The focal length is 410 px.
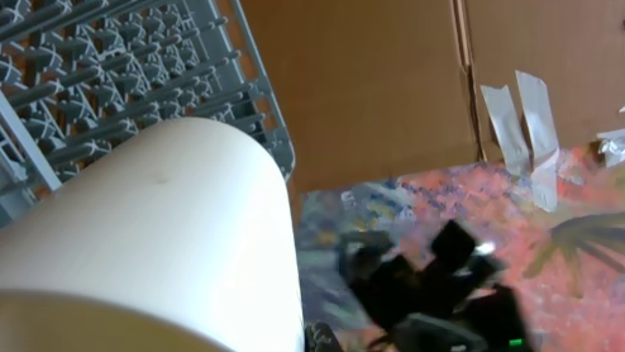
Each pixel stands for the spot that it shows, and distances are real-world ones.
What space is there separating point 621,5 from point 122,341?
3.155ft

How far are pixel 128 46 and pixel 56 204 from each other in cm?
48.4

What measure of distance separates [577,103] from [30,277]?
0.983m

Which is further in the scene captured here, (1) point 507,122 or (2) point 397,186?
(2) point 397,186

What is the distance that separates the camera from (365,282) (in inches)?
16.47

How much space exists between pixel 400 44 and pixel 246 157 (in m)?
0.788

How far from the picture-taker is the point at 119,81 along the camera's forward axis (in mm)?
480

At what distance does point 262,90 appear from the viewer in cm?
70.7

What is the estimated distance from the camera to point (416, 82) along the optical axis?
869 millimetres

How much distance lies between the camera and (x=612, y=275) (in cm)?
100.2

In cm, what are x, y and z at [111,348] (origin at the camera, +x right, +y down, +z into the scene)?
(-5.6, 4.8, 11.0)

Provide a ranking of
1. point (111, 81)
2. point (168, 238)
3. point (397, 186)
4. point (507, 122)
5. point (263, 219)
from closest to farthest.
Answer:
point (168, 238) < point (263, 219) < point (111, 81) < point (507, 122) < point (397, 186)

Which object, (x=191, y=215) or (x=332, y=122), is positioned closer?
(x=191, y=215)

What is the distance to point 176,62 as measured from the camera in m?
0.577

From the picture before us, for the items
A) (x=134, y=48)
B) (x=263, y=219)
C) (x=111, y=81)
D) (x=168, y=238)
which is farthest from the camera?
(x=134, y=48)

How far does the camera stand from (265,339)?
6.6 cm

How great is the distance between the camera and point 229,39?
0.667m

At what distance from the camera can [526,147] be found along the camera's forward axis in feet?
2.918

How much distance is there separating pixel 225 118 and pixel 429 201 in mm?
539

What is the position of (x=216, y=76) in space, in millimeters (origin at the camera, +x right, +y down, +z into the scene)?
(-156, -161, 672)

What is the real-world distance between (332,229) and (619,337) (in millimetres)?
802

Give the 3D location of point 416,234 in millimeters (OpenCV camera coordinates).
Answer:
(258, 147, 1023)

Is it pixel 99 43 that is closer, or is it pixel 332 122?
pixel 99 43
